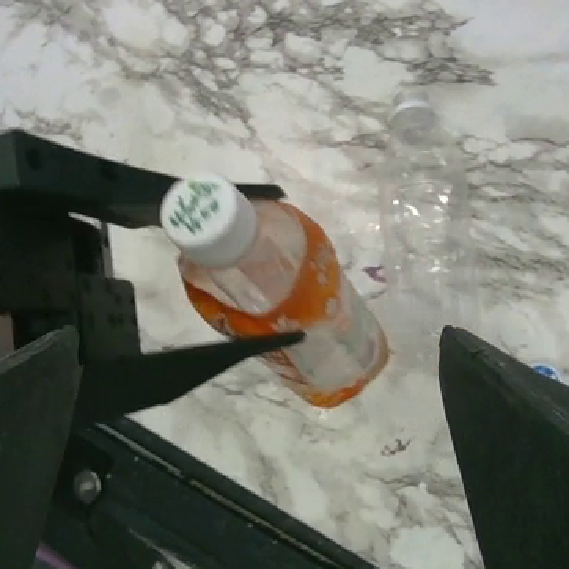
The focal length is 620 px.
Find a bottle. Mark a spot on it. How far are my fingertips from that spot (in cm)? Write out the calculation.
Where the fingertips would meet: pixel (255, 346), depth ~ 14.9 cm
Bottle: pixel (260, 267), depth ~ 23.6 cm
Ahead = object depth - fingertip depth = 23.6 - 14.9 = 8.7 cm
Right of the fingertips ~ -0.2 cm
Down from the fingertips ~ -1.8 cm
Distance = sqrt(ahead**2 + right**2 + down**2) = sqrt(8.7**2 + (-0.2)**2 + (-1.8)**2) = 8.9 cm
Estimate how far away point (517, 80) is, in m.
0.462
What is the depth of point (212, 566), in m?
0.526
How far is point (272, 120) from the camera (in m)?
0.540
